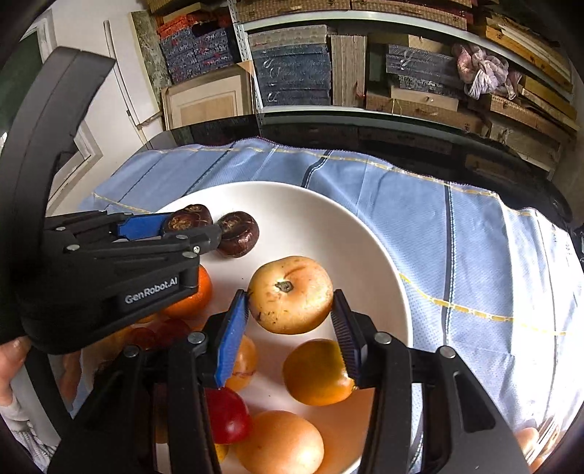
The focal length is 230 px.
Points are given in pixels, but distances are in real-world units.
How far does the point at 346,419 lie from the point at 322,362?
4.3cm

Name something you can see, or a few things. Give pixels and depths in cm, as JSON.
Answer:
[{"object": "yellow-brown apple", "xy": [289, 293], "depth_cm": 10.6}, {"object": "white plate", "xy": [302, 204], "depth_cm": 17.7}]

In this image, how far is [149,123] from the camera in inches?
43.27

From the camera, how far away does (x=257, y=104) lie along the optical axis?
41.08 inches

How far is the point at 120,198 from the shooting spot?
313mm

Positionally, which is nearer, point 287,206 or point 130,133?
point 287,206

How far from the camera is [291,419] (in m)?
0.082

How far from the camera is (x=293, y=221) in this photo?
0.594 feet

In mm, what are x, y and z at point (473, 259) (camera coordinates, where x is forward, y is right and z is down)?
(153, 169, 18)

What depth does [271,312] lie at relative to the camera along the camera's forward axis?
10.3 cm

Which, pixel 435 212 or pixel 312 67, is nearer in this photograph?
pixel 435 212

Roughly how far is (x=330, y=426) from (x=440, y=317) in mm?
108

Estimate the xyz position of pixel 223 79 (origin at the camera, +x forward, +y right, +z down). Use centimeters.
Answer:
(91.0, -34.0, -83.4)

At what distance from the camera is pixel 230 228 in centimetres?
17.5

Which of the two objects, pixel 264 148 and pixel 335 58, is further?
pixel 335 58

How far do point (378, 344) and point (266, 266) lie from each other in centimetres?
6.9

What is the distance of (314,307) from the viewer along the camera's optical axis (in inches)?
4.09

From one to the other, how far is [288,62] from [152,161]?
35.68 inches
